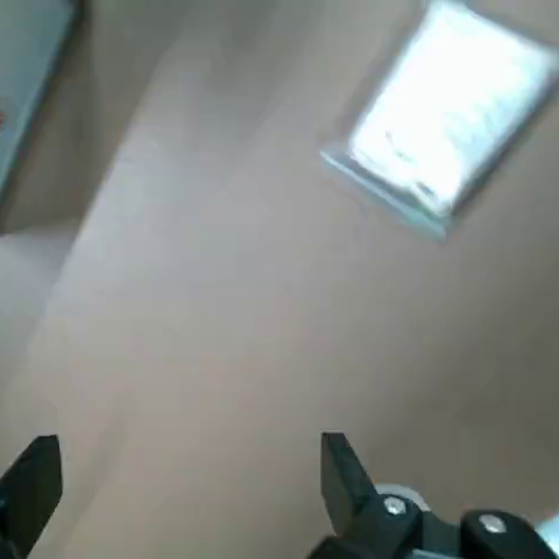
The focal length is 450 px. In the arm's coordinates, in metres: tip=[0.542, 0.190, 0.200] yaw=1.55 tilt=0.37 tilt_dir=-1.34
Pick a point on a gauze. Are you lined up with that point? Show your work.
Gauze: pixel (450, 103)
Spot straight below the gripper: (303, 302)
Offset right in the image ≈ 0.086 m
Offset up in the image ≈ 0.133 m
Image right, in the arm's axes = (cos(yaw), sin(yaw)) = (cos(1.55), sin(1.55)) = (0.021, 1.000)
Image up, in the arm's axes = (-sin(yaw), cos(yaw)) = (-1.000, 0.021)
Move = offset right × image right + offset up × image up = 0.086 × (0.021, 1.000) + 0.133 × (-1.000, 0.021) = (-0.131, 0.089) m
Target = tip + move = (0.542, 0.190) + (-0.131, 0.089) = (0.411, 0.279) m
Length of the move = √((-0.131)² + 0.089²) = 0.158 m
Lined up (within 0.02 m)? 0.158 ≥ 0.02, so no
